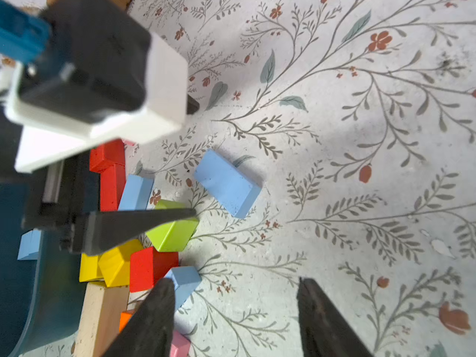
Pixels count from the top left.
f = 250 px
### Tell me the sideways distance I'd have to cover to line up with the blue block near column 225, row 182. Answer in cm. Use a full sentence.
The lateral move that lines the hand up with the blue block near column 225, row 182 is 1.1 cm left.

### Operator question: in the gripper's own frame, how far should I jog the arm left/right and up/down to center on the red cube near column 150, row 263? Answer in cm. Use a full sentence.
To center the red cube near column 150, row 263 on the tool axis, the gripper moves 7.3 cm left and 8.5 cm down.

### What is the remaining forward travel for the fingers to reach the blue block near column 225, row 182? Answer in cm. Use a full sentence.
In the gripper's forward direction, the gap from the tips to the blue block near column 225, row 182 measures 11.5 cm.

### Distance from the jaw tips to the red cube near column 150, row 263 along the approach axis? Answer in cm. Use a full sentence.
The approach-axis offset between the TCP and the red cube near column 150, row 263 is 8.5 cm.

